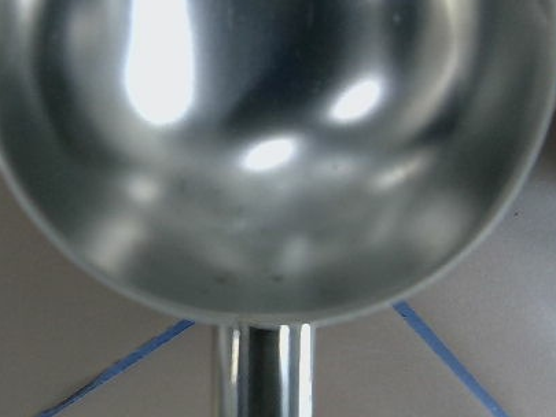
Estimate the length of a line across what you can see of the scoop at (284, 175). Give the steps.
Real size: about 11.5 cm
Edges: (6, 175), (523, 175)
Size in pixels = 523 - 6 = 517 px
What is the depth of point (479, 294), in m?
0.467
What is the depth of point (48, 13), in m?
0.124
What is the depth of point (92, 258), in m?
0.121
